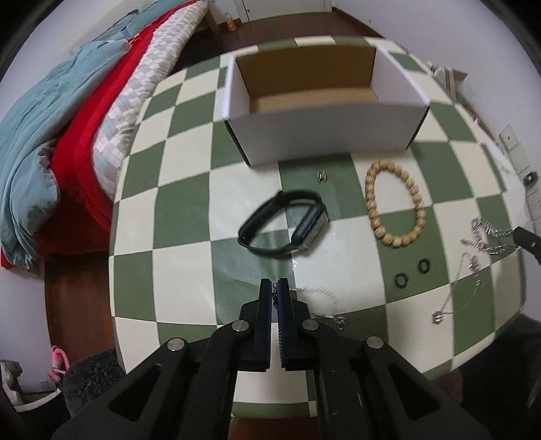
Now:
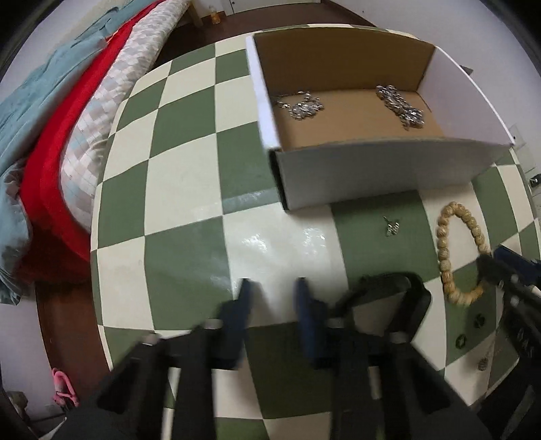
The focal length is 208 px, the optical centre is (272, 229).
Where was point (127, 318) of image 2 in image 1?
[133, 246]
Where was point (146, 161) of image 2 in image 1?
[164, 141]
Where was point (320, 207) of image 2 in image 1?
[272, 164]
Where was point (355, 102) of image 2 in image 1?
[312, 97]
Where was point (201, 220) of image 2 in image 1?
[196, 174]
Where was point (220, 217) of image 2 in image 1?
[208, 172]
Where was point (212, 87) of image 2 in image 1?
[214, 91]
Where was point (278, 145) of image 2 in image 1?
[228, 116]
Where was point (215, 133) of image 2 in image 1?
[212, 122]
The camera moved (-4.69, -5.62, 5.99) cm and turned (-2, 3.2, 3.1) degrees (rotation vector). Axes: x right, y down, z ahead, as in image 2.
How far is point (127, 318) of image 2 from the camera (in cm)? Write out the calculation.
Match in image 1: (133, 246)
Lens distortion: too large to triangulate
Depth by eye ≈ 13.7 cm
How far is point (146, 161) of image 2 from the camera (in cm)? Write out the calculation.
Match in image 1: (164, 141)
Lens distortion: too large to triangulate
Depth by eye ≈ 17.0 cm
